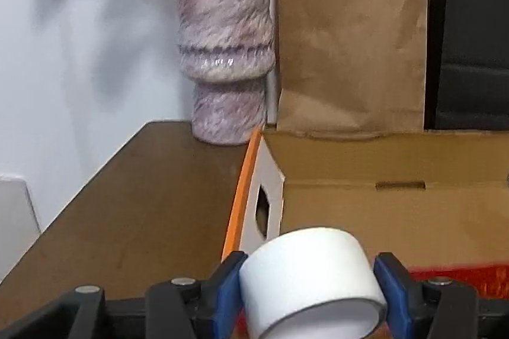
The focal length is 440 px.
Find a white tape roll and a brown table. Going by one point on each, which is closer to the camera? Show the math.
White tape roll: at (310, 290), depth ≈ 11.1 cm
Brown table: at (127, 209), depth ≈ 45.6 cm
Compare the depths: 11.1 < 45.6
Answer: white tape roll
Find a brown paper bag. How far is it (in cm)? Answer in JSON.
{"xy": [351, 42], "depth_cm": 58.1}
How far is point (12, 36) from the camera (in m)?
0.68
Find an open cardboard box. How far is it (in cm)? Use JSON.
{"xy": [409, 214], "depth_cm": 45.6}
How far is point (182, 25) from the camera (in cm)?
54.1
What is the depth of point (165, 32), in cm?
66.2
